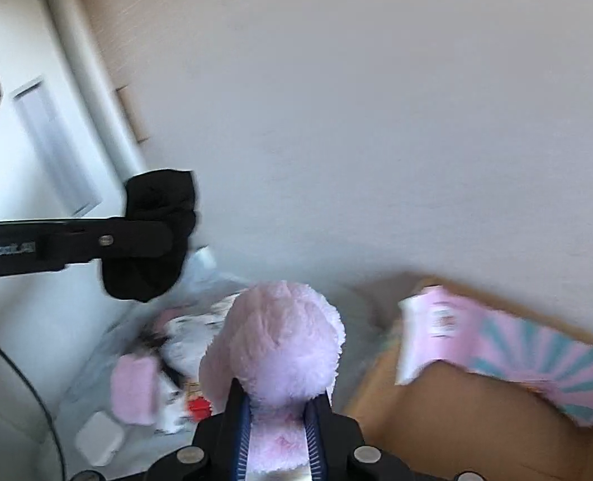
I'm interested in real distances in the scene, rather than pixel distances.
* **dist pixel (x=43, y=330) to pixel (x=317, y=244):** 0.370 m.
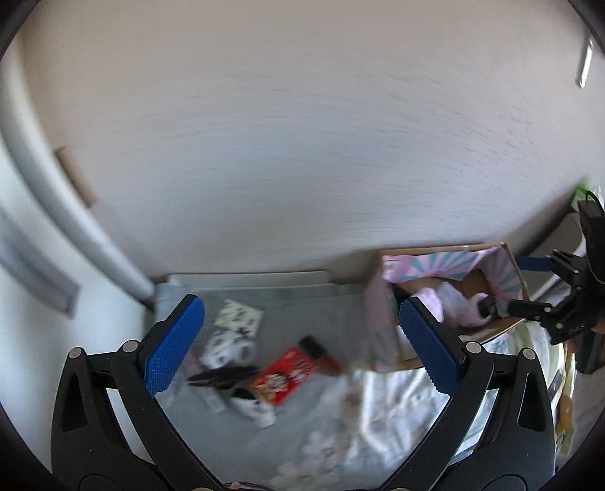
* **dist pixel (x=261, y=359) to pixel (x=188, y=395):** 0.144 m.
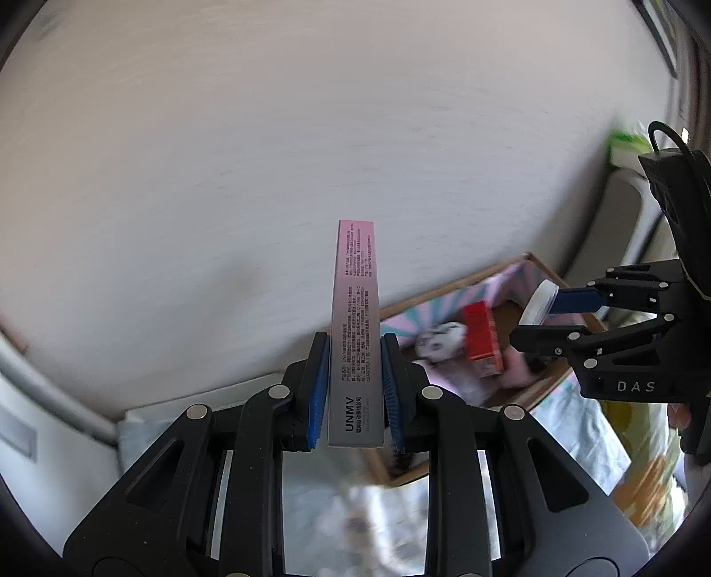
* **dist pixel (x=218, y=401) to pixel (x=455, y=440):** 0.354 m.
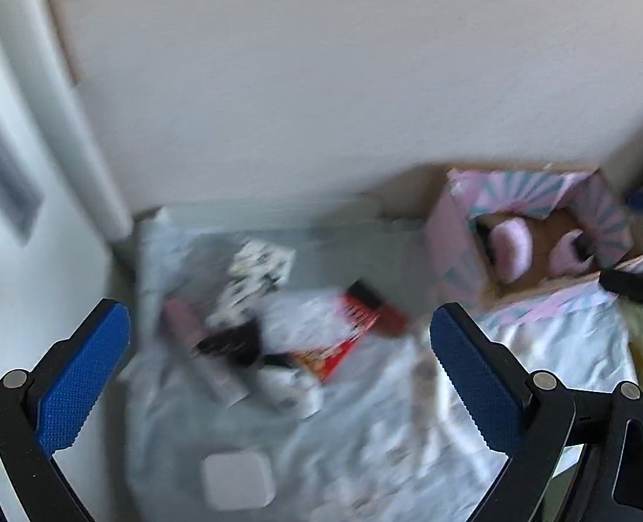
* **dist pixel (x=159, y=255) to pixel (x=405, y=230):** 0.320 m.
